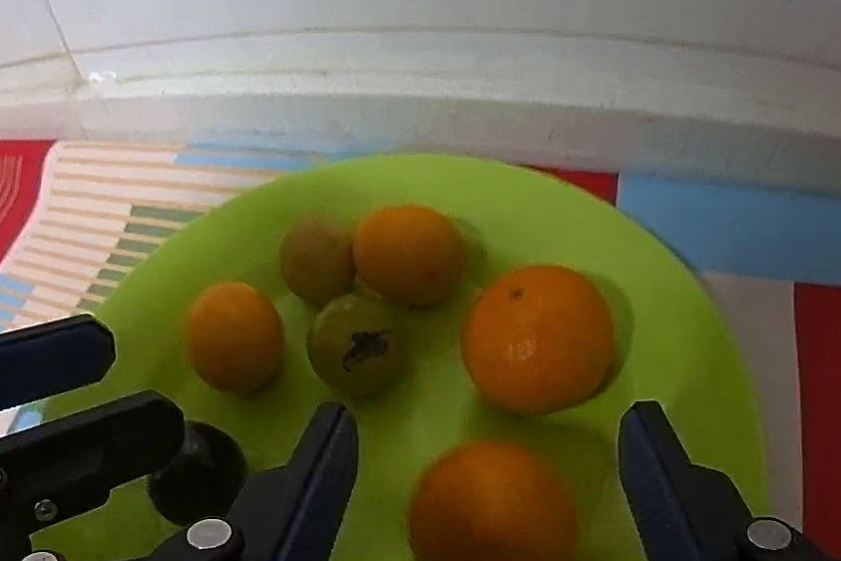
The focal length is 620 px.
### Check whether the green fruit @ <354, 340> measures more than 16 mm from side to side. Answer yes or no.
yes

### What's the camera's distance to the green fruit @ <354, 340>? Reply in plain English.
From the lens, the green fruit @ <354, 340> is about 0.164 m away.

